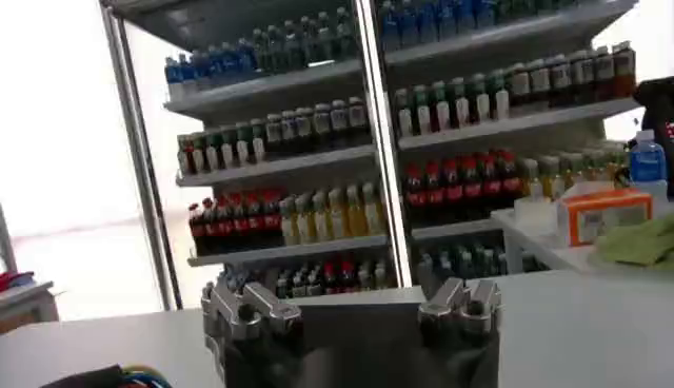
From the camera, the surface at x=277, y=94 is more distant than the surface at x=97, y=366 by 1.00 metres.
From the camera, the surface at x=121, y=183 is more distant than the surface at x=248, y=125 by 0.82 metres.
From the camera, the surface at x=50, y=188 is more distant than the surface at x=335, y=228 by 1.00 metres.
